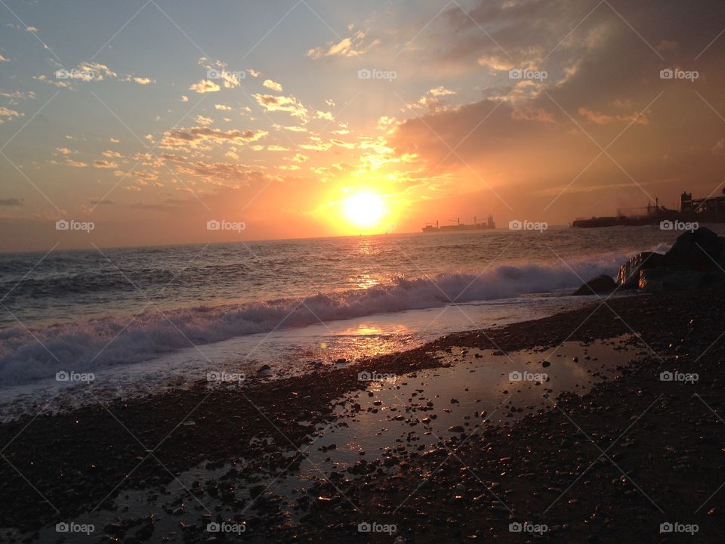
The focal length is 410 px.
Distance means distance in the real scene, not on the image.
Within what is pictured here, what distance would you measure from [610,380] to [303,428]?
7.74m

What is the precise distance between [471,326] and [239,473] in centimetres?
1384

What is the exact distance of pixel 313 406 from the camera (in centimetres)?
1039

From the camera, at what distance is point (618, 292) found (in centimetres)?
2522

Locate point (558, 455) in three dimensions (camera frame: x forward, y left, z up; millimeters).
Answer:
(7043, -3337, -3131)

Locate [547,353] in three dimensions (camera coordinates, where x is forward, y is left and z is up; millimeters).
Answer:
(13453, -6029, -2640)

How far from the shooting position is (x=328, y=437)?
8.59m

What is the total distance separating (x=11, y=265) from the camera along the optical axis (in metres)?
58.9

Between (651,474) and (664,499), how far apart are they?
0.61m

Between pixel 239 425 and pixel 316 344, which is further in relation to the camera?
pixel 316 344

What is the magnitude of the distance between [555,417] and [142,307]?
26.2 m

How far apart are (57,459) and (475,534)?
8.22 metres

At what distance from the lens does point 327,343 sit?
17.7m

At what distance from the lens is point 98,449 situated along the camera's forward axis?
8.77 meters

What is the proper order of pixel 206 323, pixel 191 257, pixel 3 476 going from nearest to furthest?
pixel 3 476 < pixel 206 323 < pixel 191 257

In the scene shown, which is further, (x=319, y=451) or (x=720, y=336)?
(x=720, y=336)

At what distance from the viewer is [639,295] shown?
23.0m

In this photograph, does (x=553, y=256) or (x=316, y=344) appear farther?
(x=553, y=256)

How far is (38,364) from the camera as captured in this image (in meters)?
14.9

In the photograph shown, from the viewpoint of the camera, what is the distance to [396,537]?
5449 millimetres

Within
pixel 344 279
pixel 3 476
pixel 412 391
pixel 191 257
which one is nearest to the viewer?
pixel 3 476

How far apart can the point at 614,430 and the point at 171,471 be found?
8.28 meters

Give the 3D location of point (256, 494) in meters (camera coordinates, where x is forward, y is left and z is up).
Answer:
(6.67, 1.71, -3.58)
